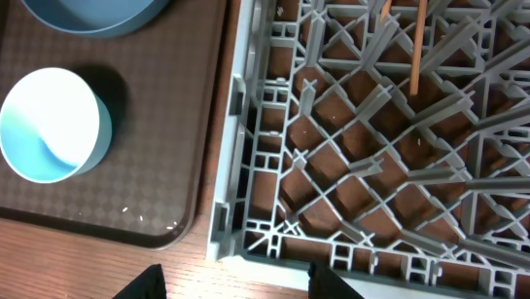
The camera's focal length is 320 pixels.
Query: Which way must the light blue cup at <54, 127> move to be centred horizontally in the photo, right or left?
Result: right
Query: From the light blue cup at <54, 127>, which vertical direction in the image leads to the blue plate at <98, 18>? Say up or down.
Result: up
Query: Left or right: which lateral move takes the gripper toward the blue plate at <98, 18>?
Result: left
